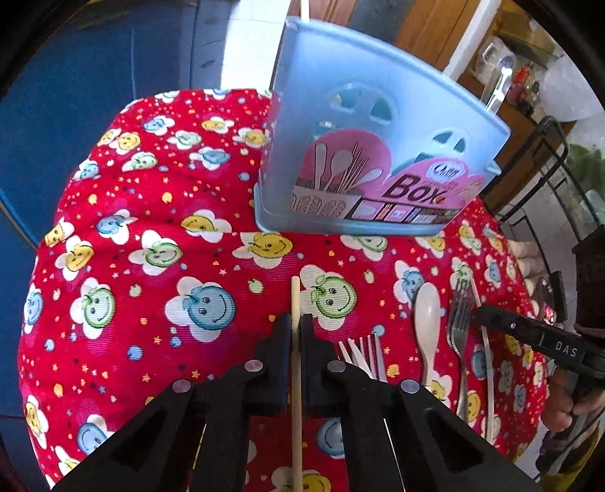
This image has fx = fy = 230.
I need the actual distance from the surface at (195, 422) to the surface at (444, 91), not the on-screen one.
0.167 m
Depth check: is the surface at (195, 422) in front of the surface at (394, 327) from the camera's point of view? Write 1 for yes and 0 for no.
1
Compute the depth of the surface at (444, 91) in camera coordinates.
0.073 m
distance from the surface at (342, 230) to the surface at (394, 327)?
0.079 m
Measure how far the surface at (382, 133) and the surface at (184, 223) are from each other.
0.144 m
